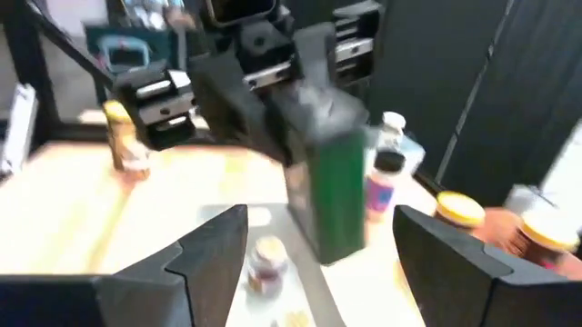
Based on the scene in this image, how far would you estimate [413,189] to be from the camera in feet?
1.914

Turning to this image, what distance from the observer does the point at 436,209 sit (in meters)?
0.347

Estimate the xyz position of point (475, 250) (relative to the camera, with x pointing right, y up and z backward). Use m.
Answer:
(0.044, -0.020, -0.070)

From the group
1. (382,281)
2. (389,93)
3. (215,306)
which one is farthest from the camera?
(389,93)

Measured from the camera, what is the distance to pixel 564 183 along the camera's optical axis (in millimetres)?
2796

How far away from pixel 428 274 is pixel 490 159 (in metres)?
1.841

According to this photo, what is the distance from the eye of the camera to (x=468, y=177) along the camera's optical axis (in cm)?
163.3

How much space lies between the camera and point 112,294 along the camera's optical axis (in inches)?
1.53

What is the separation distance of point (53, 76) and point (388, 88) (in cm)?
119.6

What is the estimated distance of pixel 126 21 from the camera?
2.233m

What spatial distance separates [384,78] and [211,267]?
53.76 inches

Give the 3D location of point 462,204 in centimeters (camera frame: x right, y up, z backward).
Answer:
(19.6, -4.6, -33.7)

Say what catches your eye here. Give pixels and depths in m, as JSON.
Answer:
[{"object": "small jar", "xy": [266, 257], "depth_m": 0.294}]

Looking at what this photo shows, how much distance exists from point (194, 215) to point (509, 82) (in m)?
1.575

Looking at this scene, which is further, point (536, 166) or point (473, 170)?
point (536, 166)

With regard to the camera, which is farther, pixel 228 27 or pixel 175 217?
pixel 175 217

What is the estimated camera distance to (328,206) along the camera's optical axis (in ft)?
0.447

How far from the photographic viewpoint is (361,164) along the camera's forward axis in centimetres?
12.9
